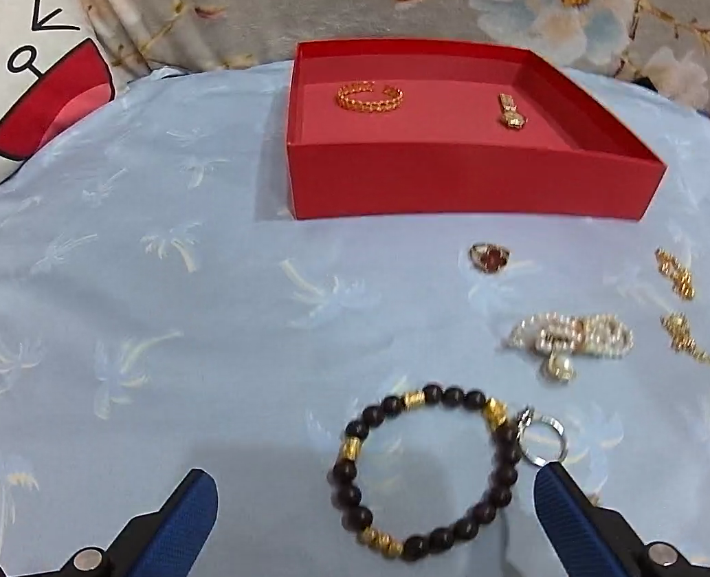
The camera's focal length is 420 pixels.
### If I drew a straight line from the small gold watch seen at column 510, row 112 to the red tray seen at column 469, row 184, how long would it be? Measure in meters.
0.166m

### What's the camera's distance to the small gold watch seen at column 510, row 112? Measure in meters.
0.336m

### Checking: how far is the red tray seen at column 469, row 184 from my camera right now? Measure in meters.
0.226m

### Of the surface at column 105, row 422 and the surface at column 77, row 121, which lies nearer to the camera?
the surface at column 105, row 422

